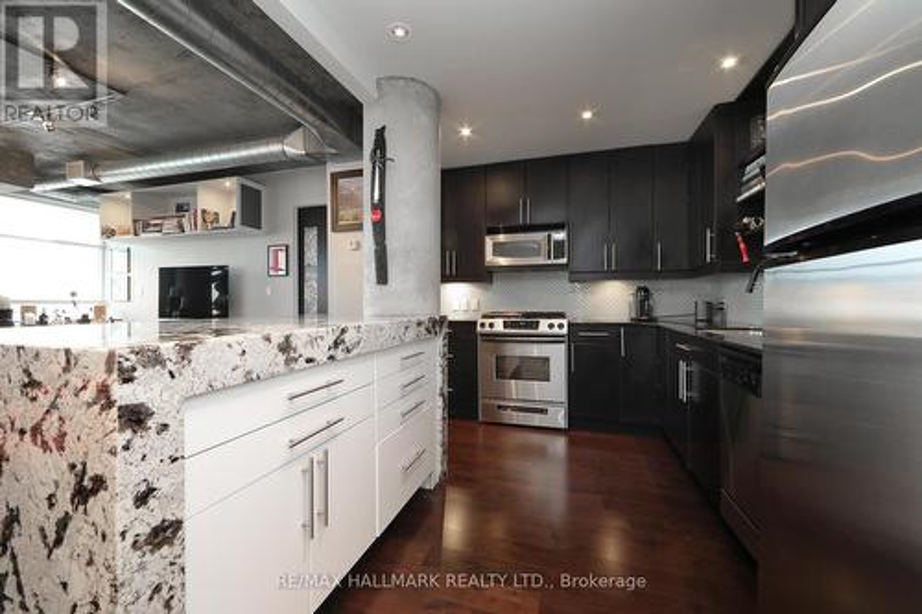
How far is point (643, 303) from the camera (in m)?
3.65
